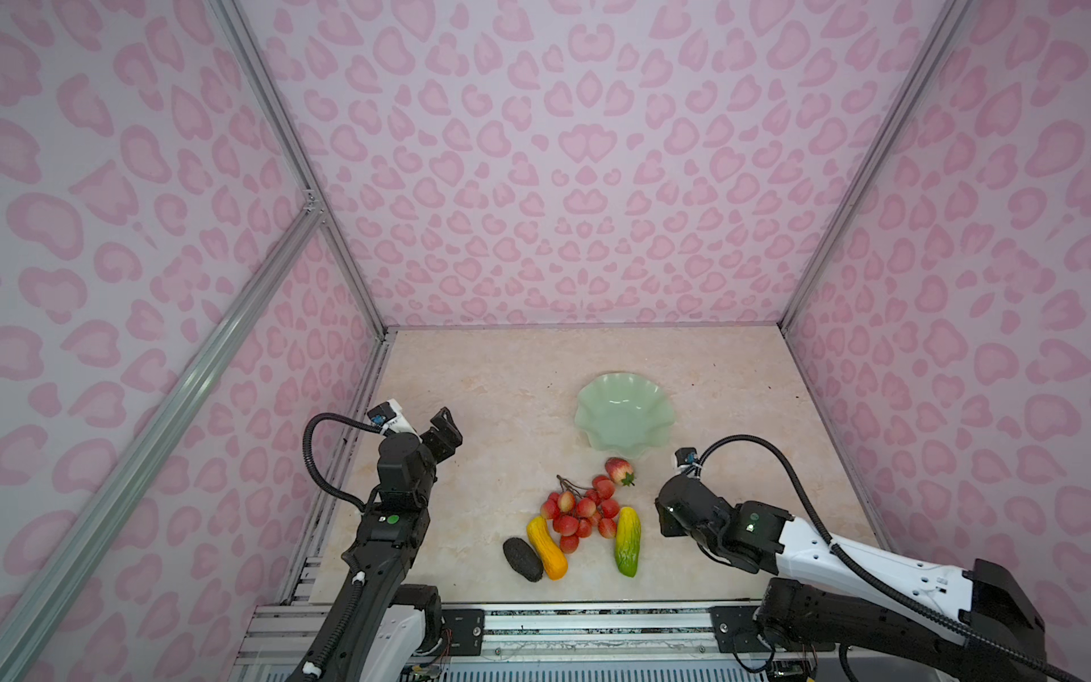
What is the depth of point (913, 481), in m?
0.839
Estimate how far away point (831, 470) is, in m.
0.953
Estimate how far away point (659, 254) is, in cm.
109.4
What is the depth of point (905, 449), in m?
0.855
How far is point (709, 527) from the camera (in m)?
0.598
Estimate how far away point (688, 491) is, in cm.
60.4
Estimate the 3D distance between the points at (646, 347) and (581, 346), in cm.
18.5
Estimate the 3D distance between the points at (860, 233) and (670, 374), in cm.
53.3
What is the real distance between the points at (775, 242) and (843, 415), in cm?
46.1
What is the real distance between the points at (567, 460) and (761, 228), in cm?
72.7
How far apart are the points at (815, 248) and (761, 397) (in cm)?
40.4
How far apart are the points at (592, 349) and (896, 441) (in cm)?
71.2
